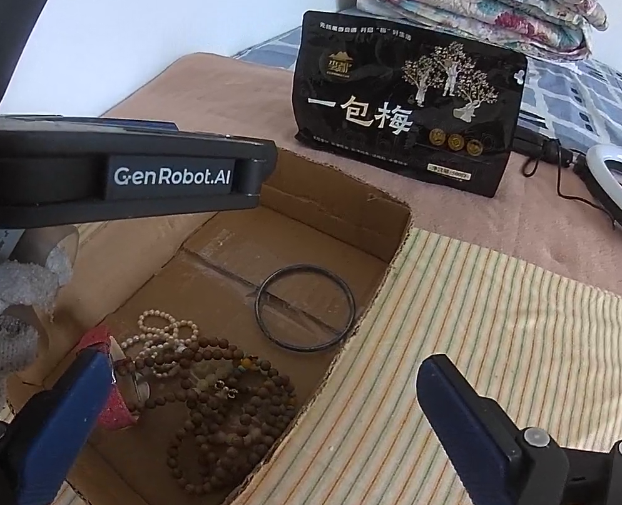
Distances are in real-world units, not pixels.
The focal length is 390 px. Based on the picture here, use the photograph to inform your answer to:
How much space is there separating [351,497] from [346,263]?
6.73 inches

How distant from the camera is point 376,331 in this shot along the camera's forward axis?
10.41 inches

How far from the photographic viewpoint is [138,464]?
18.6 centimetres

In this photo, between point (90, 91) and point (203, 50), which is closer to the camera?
point (90, 91)

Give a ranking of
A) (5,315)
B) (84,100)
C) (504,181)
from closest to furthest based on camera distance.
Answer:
(5,315) → (504,181) → (84,100)

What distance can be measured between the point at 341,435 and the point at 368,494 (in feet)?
0.13

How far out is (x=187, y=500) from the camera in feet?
0.58

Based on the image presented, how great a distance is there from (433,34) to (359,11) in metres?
0.86

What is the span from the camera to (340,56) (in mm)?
359

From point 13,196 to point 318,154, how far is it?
1.241 ft

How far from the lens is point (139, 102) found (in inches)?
19.38

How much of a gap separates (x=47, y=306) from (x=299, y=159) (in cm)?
22.9

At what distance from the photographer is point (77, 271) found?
0.731 feet

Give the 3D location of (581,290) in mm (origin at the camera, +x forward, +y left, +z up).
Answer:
(290, -251, -35)

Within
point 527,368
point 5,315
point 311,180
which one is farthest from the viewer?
point 311,180

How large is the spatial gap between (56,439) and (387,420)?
196 mm

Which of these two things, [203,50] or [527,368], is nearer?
[527,368]

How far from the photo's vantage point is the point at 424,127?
1.185 feet

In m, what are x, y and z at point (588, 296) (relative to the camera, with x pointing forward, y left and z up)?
(0.287, -0.259, -0.041)

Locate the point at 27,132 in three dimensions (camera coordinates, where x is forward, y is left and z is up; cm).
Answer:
(5.3, 5.1, 2.2)

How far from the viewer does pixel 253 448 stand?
18.8cm

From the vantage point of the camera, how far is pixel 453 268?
0.30 meters

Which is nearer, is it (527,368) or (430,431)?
(430,431)
